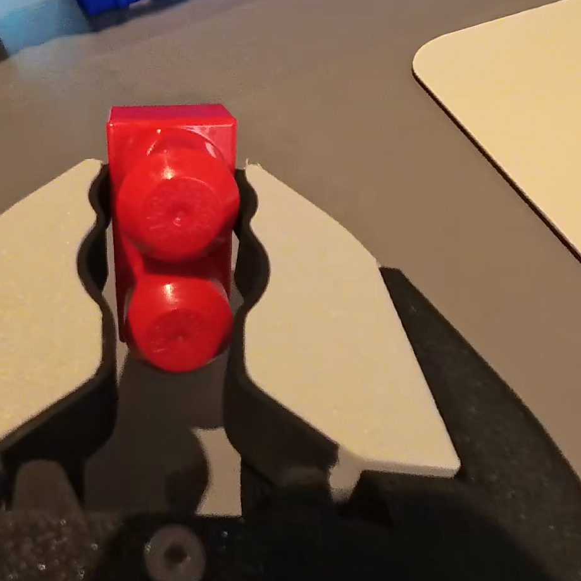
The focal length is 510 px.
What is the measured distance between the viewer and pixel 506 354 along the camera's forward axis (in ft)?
0.628

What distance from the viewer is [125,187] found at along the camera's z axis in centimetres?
10.1

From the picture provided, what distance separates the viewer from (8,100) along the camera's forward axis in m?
0.326

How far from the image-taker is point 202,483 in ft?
0.567

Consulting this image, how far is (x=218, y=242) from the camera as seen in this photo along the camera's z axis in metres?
0.112

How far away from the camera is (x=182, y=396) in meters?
0.189

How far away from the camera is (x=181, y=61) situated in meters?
0.325
